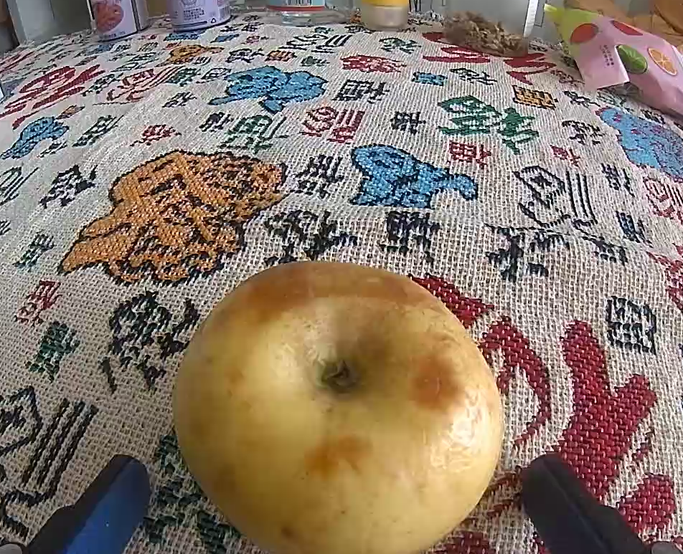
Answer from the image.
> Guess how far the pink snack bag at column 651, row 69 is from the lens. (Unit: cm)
26.8
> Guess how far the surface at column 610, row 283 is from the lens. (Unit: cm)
14.3
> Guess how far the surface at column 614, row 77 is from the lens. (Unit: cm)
28.0
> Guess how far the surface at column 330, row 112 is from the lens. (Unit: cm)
24.0
